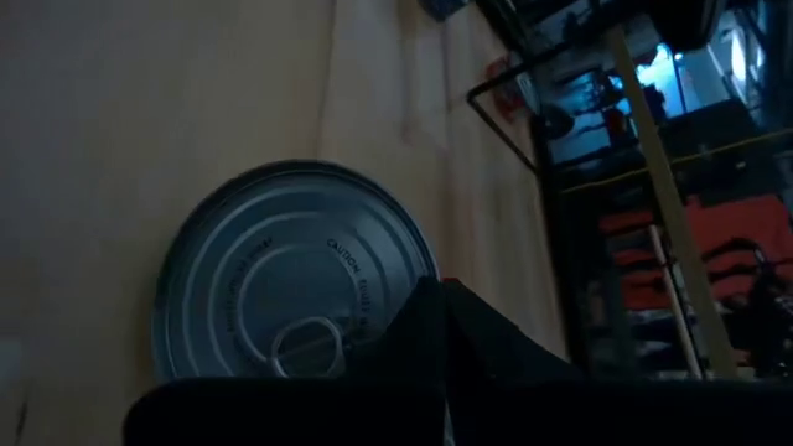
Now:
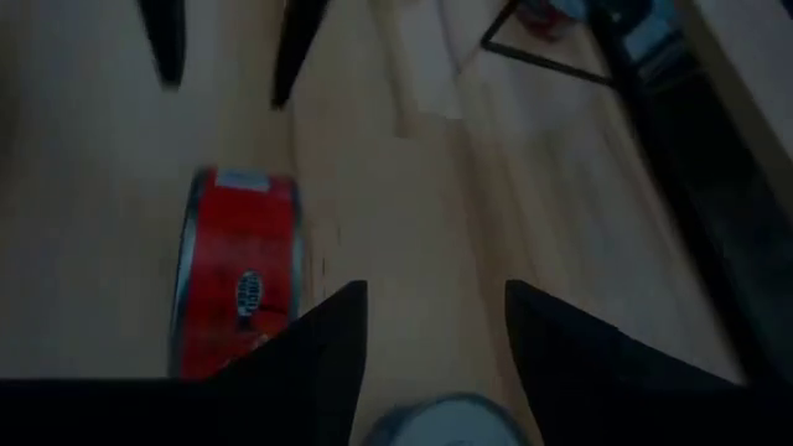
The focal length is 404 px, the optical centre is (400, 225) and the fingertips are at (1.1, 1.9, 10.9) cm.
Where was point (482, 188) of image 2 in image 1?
[453, 214]
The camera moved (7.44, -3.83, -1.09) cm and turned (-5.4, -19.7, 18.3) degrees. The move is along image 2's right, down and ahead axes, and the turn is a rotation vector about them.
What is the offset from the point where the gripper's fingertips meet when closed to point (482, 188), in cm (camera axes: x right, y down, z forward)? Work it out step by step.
Match in image 1: (453, 214)
Lens distortion: small
Corrected for the turn = (453, 214) rotated by (5.4, 19.7, -18.3) degrees = (592, 130)
Disparity in x = 592 − 482 = 110 px
Pixels from centre = 592 − 400 = 192 px
Depth = (focal length × move right − pixels from centre × move ahead) ÷ disparity = (404 × 7.44 − 192 × (-1.09)) ÷ 110 = (3005.76 − (-209.28)) ÷ 110 = 3215.04 ÷ 110 = 29.2 cm
Right of the camera = (x − centre x) × depth ÷ focal length = (482 − 400) × 29.2 ÷ 404 = 5.9 cm
Down from the camera = (y − centre y) × depth ÷ focal length = (188 − 225) × 29.2 ÷ 404 = -2.7 cm
From the fingertips = (right, down, depth) − fingertips = (5.9, -2.7, 29.2) − (1.1, 1.9, 10.9) = (4.8, -4.6, 18.3) cm
Is that point where the fingertips would close? no
